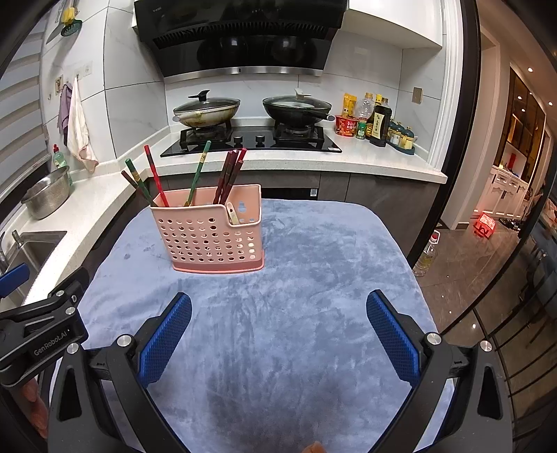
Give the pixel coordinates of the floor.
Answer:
(469, 272)

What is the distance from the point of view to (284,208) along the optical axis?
0.569 metres

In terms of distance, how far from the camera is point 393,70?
91.8 centimetres

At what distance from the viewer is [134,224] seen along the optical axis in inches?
20.02

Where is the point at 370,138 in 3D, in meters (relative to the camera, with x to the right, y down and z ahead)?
(0.485, -0.510, 1.000)

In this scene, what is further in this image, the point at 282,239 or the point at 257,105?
the point at 257,105

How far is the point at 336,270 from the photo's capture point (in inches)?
15.50

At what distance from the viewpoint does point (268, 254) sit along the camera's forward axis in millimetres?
428

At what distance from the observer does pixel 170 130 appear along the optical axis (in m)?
1.105

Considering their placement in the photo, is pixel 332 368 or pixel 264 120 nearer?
pixel 332 368

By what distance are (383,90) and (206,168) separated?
1.170 metres

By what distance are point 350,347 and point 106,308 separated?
43.9 cm

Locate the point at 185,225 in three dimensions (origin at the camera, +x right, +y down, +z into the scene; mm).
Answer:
(-152, -14, 325)

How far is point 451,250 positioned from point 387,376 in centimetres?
200.5

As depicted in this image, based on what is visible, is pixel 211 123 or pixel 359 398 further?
pixel 211 123

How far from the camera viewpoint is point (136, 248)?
42.9 centimetres

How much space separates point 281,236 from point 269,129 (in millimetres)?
821

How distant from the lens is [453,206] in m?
1.741
